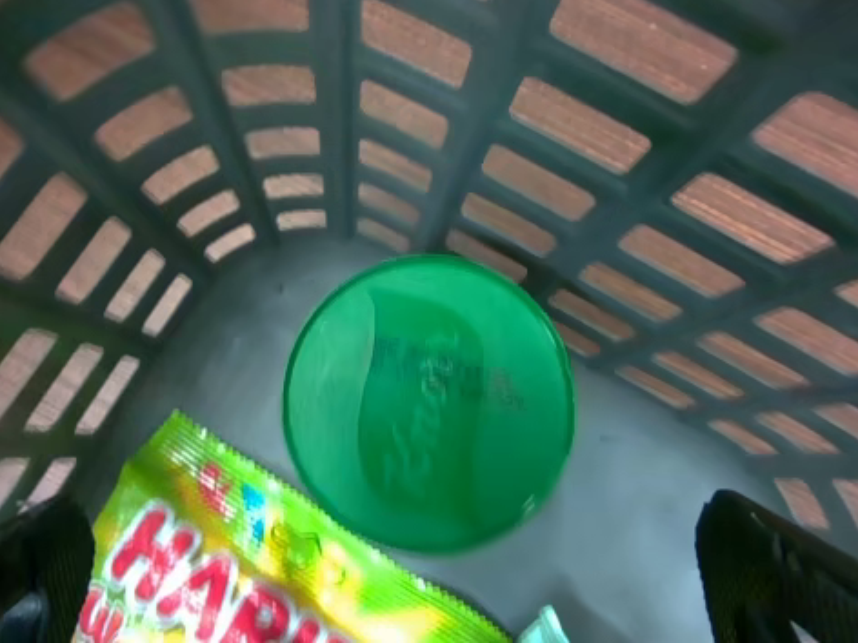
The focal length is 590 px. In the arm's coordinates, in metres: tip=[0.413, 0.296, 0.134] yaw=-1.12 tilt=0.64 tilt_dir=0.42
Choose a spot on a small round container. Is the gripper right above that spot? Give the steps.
Small round container: at (429, 389)
Spot straight below the gripper: (388, 501)
Error right in the image ≈ 0.008 m
Error up in the image ≈ 0.024 m
Image right, in the arm's axes = (cos(yaw), sin(yaw)) = (cos(-1.12), sin(-1.12)) = (0.436, -0.900)
Image up, in the arm's axes = (-sin(yaw), cos(yaw)) = (0.900, 0.436)
Move = error right × image right + error up × image up = 0.008 × (0.436, -0.900) + 0.024 × (0.900, 0.436) = (0.025, 0.003) m
Goal = tip + move = (0.413, 0.296) + (0.025, 0.003) = (0.438, 0.299) m
Length of the move = √(0.025² + 0.003²) = 0.025 m
Lined up (within 0.02 m)? 0.025 ≥ 0.02, so no
